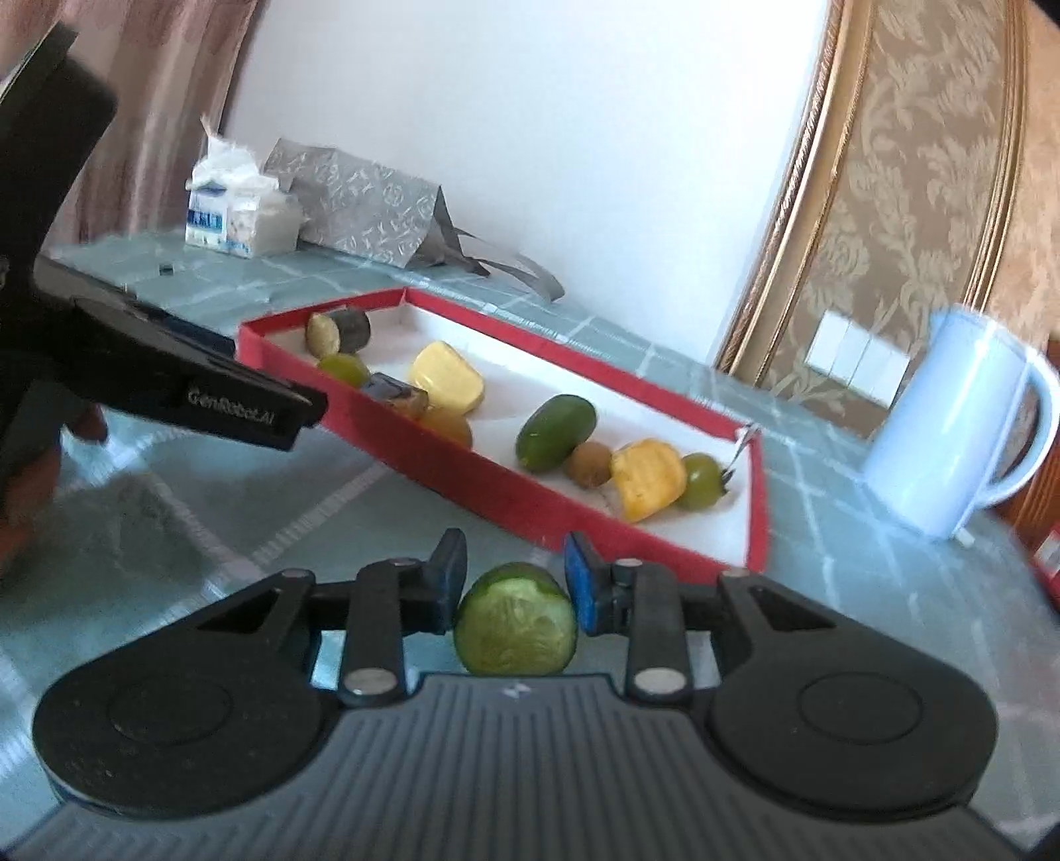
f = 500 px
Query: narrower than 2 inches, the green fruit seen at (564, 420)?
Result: Yes.
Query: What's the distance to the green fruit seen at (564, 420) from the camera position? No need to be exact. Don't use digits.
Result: Eleven inches.
